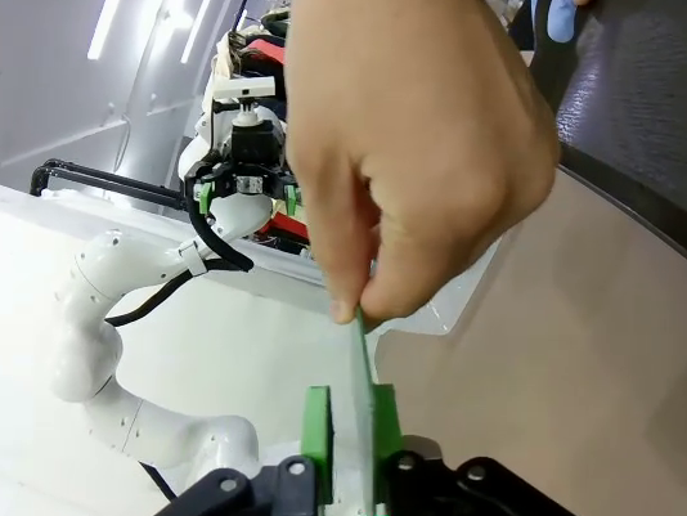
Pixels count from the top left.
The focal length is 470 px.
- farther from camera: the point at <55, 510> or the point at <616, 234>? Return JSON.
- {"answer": "point at <55, 510>"}
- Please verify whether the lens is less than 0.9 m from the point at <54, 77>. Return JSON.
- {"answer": false}
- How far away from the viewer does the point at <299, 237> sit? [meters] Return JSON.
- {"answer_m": 2.05}
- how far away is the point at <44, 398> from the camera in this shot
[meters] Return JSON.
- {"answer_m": 1.93}
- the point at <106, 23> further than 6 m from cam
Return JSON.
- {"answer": false}
